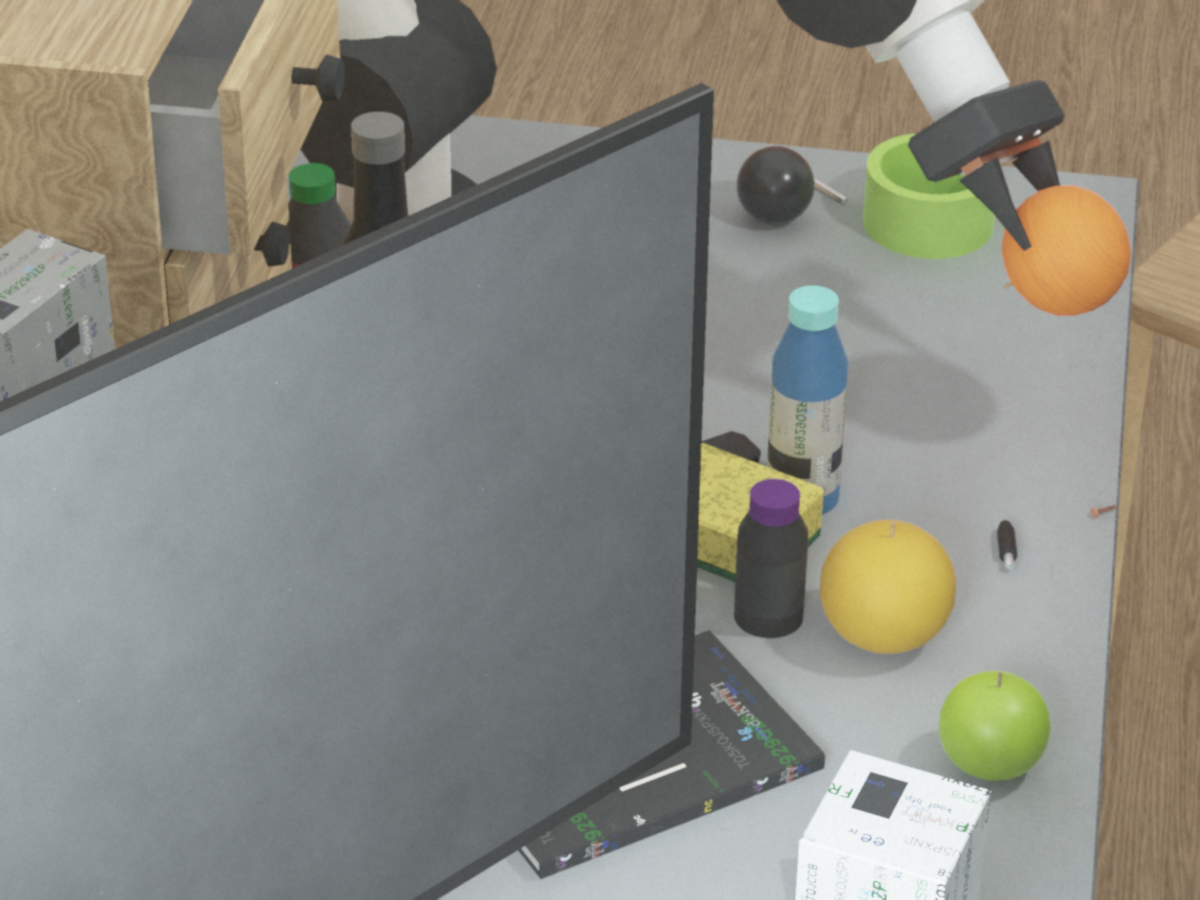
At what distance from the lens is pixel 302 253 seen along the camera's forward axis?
6.751ft

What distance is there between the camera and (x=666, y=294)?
1401 mm

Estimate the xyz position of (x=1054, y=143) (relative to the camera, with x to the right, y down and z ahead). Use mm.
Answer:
(594, -400, 4075)

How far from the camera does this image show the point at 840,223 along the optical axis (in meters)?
2.264

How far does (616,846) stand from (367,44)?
24.97 inches

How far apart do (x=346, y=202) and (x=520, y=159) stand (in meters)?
0.196

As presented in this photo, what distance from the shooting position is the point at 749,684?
1831 mm

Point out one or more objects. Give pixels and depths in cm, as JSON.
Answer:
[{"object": "plug", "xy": [1007, 543], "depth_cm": 194.2}, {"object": "ball", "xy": [775, 185], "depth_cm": 222.4}]

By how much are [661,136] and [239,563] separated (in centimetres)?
26.1

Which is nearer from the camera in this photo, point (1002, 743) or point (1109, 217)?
point (1002, 743)

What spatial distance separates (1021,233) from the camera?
1.918 meters

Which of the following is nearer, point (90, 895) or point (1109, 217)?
point (90, 895)

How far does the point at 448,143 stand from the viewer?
2.176 meters

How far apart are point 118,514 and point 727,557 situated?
745mm

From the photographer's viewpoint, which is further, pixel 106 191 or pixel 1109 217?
pixel 1109 217

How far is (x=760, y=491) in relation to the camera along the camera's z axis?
184.7 centimetres

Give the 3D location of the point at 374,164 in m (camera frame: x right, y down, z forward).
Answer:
(-0.128, -0.163, 1.778)

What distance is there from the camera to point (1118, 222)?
1939mm
